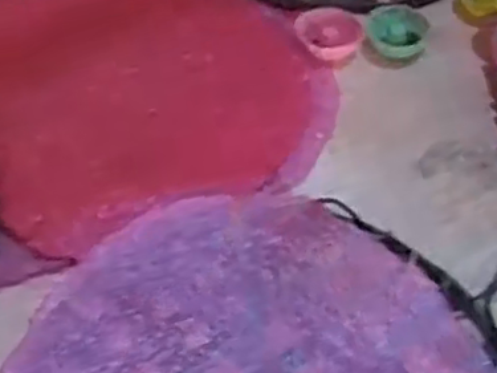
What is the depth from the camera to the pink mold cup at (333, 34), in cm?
80.5
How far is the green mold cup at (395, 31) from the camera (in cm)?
80.8
